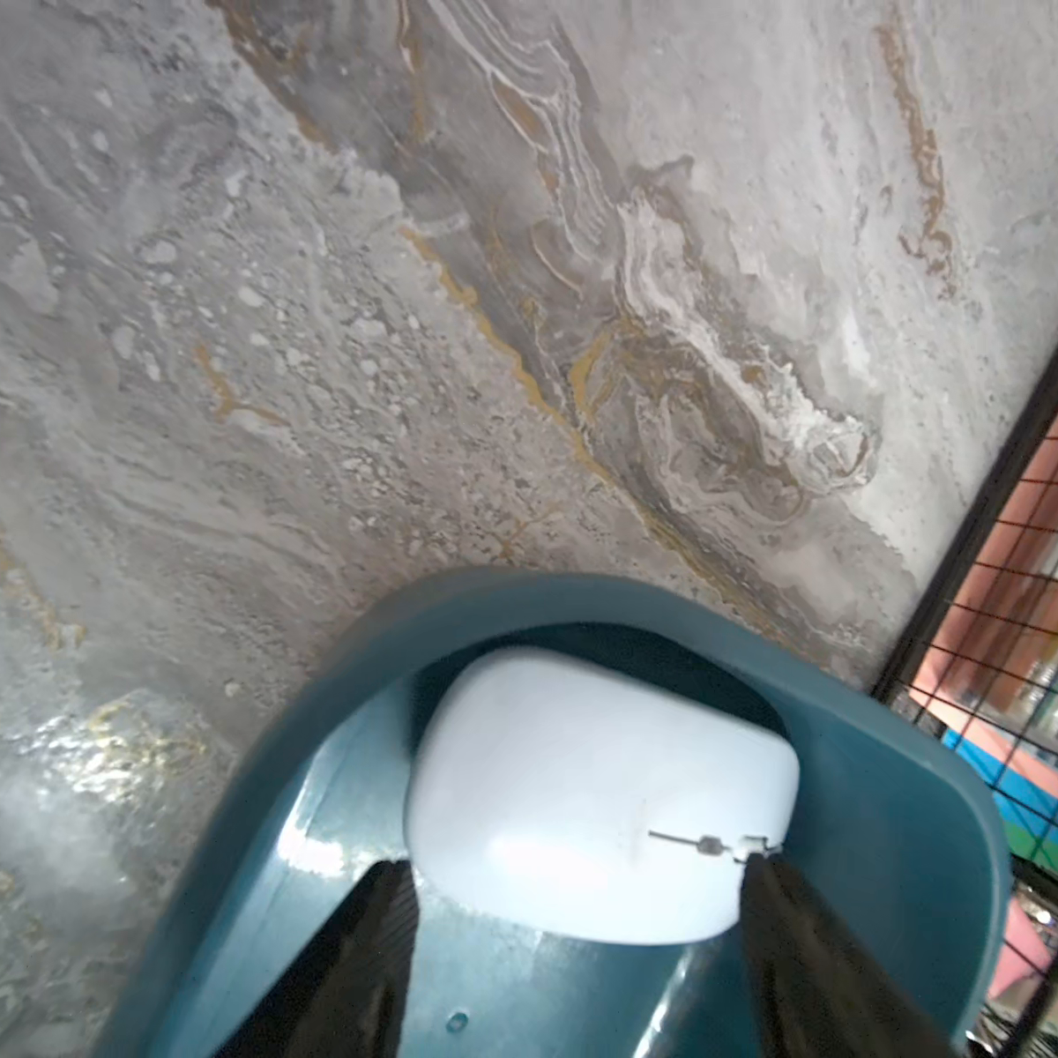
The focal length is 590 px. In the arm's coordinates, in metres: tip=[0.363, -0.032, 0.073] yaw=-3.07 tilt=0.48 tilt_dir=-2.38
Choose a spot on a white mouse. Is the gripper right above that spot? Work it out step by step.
White mouse: pixel (599, 807)
Where the gripper would land: (515, 761)
Offset right in the picture ≈ 0.018 m
Offset up in the picture ≈ -0.012 m
Picture right, in the arm's axes = (cos(yaw), sin(yaw)) = (cos(-3.07), sin(-3.07)) = (-0.997, -0.072)
Picture up, in the arm's axes = (-sin(yaw), cos(yaw)) = (0.072, -0.997)
Move = offset right · picture right + offset up · picture up = 0.018 · (-0.997, -0.072) + (-0.012) · (0.072, -0.997) = (-0.019, 0.011) m
Target = tip + move = (0.363, -0.032) + (-0.019, 0.011) = (0.344, -0.021) m
Length of the move = √((-0.019)² + 0.011²) = 0.022 m
Lined up (within 0.02 m)? 0.022 ≥ 0.02, so no
